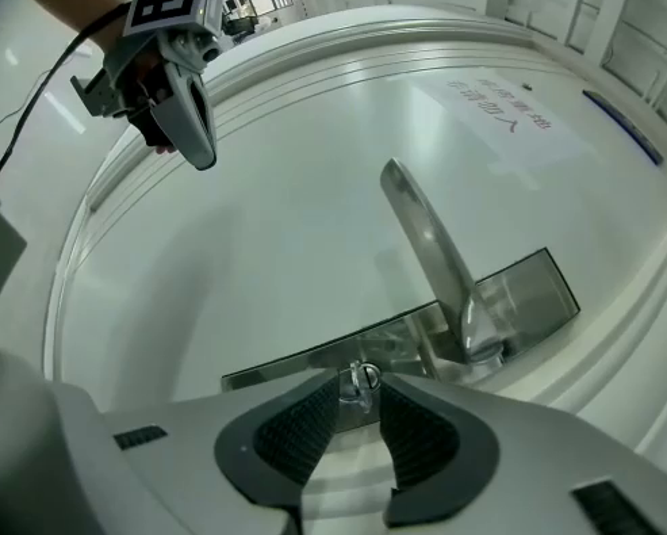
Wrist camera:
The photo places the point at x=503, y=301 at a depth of 13.0 centimeters.
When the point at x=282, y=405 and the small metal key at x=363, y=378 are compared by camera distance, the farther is the small metal key at x=363, y=378.
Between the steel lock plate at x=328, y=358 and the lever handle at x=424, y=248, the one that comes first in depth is the lever handle.
